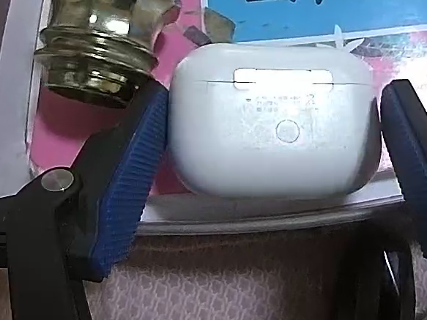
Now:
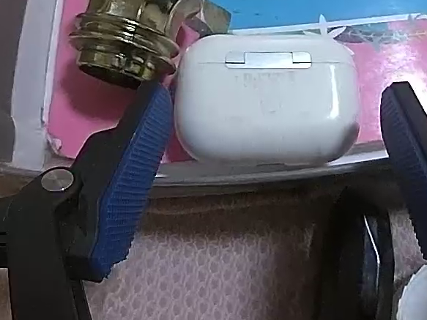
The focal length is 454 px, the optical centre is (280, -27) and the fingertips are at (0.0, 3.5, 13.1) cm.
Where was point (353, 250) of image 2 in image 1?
[369, 280]
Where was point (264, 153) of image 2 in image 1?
[273, 186]
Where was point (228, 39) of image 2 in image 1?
[231, 52]
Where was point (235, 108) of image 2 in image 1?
[239, 134]
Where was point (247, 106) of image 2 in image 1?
[254, 131]
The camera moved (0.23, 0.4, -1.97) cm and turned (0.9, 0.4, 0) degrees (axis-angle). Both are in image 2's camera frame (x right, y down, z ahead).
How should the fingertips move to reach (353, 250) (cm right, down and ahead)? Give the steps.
Match in image 1: (369, 280)
Lens distortion: too large to triangulate
Depth: about 12.5 cm
Right of the camera: about 2.4 cm
Down from the camera: about 8.9 cm
Offset = (right, down, depth) - fingertips = (2.4, 8.9, 12.5) - (0.0, 3.5, 13.1) = (2.4, 5.4, -0.6) cm
Would the fingertips close on that exact spot? no
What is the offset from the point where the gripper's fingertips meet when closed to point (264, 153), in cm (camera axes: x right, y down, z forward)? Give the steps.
Match in image 1: (273, 186)
Lens distortion: too large to triangulate
Depth: about 12.6 cm
Right of the camera: about -0.5 cm
Down from the camera: about 5.3 cm
Offset = (right, down, depth) - fingertips = (-0.5, 5.3, 12.6) - (0.0, 3.5, 13.1) = (-0.5, 1.8, -0.5) cm
Would the fingertips close on that exact spot? maybe
